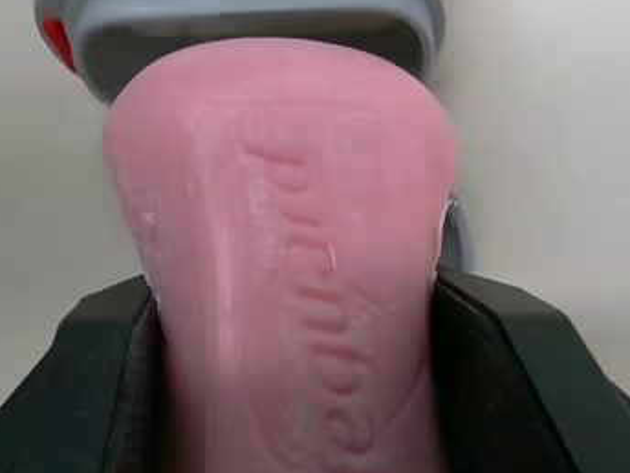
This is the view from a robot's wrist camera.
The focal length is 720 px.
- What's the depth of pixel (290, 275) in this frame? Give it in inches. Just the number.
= 3.2
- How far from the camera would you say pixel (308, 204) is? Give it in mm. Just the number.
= 85
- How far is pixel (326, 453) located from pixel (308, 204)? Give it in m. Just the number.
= 0.028
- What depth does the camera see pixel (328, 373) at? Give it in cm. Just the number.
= 7.9
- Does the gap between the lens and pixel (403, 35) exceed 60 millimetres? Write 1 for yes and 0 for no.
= 1
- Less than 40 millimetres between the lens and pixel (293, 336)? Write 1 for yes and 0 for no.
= 0
